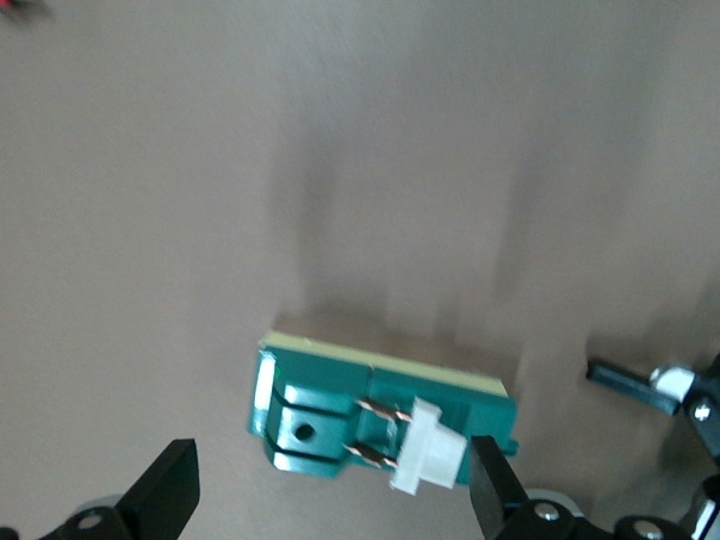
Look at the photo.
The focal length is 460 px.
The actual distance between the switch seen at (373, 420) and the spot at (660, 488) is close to 164 millimeters.
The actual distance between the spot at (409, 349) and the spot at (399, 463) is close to 57 millimeters.
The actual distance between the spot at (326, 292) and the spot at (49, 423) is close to 170 millimeters.
